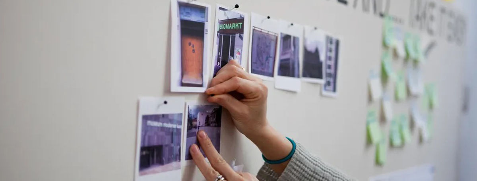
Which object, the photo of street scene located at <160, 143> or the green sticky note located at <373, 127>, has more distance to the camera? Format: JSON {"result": "green sticky note"}
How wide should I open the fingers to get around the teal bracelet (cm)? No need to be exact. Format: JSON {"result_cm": 6}
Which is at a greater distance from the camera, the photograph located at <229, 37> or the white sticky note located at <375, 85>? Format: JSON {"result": "white sticky note"}
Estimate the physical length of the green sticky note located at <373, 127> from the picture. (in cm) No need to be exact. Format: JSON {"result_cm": 8}
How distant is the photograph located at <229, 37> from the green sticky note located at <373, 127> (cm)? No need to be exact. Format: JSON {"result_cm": 53}
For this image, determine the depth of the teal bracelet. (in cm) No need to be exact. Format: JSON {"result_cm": 103}
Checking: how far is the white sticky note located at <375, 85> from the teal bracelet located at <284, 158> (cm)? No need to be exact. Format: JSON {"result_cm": 43}
